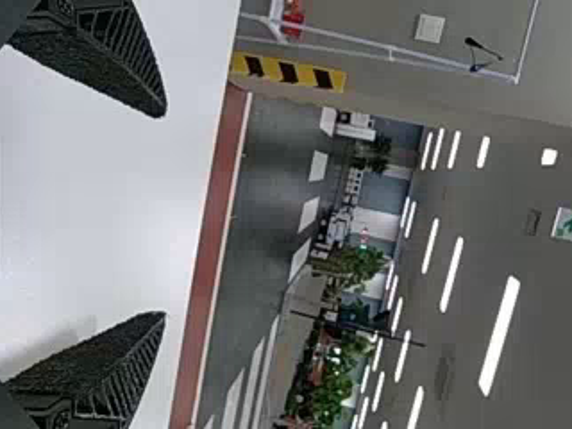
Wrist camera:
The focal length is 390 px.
- Estimate the camera's range to the surface at (297, 61).
(A) 0.46 m
(B) 0.96 m
(C) 2.01 m
- (C) 2.01 m
- Estimate the camera's range to the surface at (556, 272).
(A) 1.95 m
(B) 7.25 m
(C) 4.68 m
(D) 3.02 m
- (D) 3.02 m
- Estimate the camera's range to the surface at (349, 351).
(A) 5.53 m
(B) 9.89 m
- (B) 9.89 m
- Estimate the camera's range to the surface at (547, 392).
(A) 2.78 m
(B) 4.80 m
- (A) 2.78 m
- Estimate the camera's range to the surface at (286, 292).
(A) 3.39 m
(B) 6.67 m
- (B) 6.67 m
